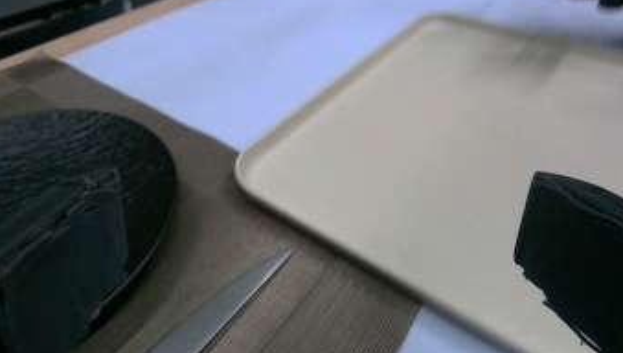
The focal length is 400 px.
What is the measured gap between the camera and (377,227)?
0.831 ft

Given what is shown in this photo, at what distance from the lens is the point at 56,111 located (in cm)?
29.7

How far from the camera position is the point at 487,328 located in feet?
0.658

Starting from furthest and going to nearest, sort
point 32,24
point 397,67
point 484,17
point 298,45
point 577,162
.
point 32,24
point 484,17
point 298,45
point 397,67
point 577,162

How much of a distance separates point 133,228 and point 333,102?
0.657ft

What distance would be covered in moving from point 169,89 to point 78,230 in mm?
335

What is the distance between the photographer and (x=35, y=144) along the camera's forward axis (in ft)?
0.921

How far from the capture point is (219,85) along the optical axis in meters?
0.381

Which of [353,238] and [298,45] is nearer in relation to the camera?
[353,238]

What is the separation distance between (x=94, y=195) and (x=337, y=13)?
0.503 metres

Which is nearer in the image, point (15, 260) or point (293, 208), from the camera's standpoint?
point (15, 260)

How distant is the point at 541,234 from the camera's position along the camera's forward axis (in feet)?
0.279

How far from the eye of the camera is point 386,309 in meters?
0.213

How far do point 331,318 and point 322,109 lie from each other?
188 millimetres

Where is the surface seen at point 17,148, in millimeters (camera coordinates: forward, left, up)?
(276, 216, 21)

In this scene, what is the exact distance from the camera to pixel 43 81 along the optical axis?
1.229ft

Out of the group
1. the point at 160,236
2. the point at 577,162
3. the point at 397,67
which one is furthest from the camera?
the point at 397,67

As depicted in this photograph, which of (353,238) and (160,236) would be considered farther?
(353,238)

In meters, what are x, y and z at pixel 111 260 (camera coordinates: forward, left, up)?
(0.077, 0.040, -0.017)

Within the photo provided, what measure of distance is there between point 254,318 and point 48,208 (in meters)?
0.160

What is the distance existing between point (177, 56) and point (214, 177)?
0.679 ft

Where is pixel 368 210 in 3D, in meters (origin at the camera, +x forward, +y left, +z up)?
(0.263, -0.036, -0.022)

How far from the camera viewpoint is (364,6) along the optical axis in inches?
21.36
